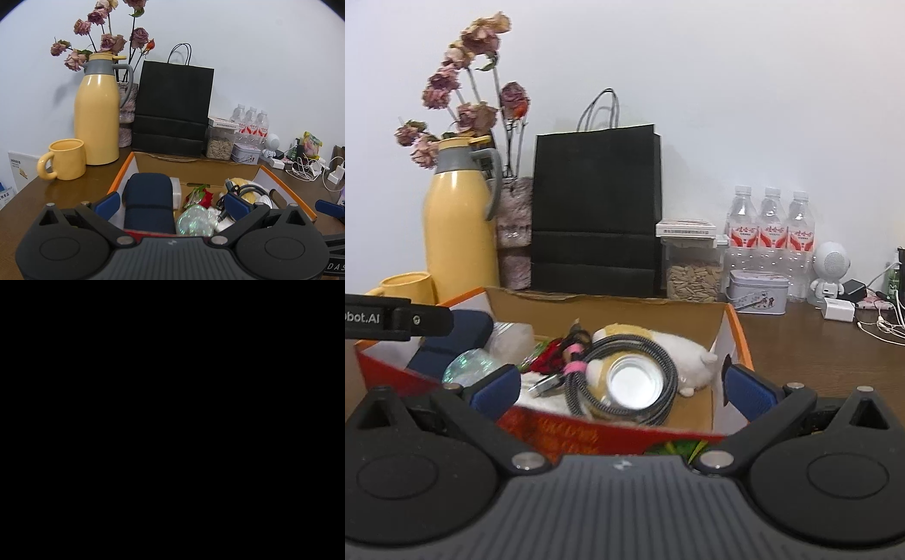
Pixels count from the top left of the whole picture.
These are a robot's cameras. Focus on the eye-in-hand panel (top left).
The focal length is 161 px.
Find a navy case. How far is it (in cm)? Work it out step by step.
Pixel: (148, 202)
Opposite edges: (123, 205), (173, 202)
Apparent size = √((173 − 123)² + (205 − 202)²) = 50 px
Actual size ≈ 7.3 cm
Distance = focal length × actual size ÷ apparent size = 161 × 7.3 ÷ 50 = 23.5 cm
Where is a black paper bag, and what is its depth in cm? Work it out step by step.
Pixel: (172, 107)
Opposite edges: (135, 105), (208, 114)
Apparent size = √((208 − 135)² + (114 − 105)²) = 74 px
Actual size ≈ 25.2 cm
Distance = focal length × actual size ÷ apparent size = 161 × 25.2 ÷ 74 = 54.8 cm
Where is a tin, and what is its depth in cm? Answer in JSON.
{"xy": [246, 153], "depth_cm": 56.4}
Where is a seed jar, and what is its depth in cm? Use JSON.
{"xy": [220, 146], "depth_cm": 56.7}
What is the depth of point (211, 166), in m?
0.37
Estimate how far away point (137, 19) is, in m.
0.49
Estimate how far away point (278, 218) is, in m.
0.08
